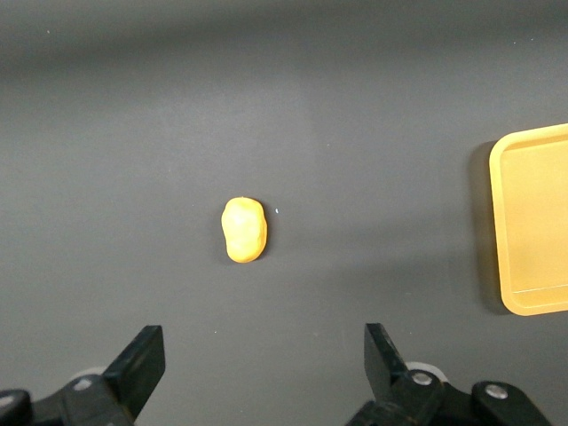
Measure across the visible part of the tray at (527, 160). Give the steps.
True size: about 26.3 cm
Edge pixels: (528, 130), (528, 314)
Size in pixels = 314 - 130 = 184 px
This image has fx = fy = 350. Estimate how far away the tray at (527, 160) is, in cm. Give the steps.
Depth = focal length * true size / size in pixels = 350 * 26.3 / 184 = 50.0 cm
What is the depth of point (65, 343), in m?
0.564
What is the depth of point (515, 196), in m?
0.492
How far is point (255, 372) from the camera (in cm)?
55.7
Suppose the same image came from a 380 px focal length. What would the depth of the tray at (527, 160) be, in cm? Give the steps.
Depth = focal length * true size / size in pixels = 380 * 26.3 / 184 = 54.3 cm
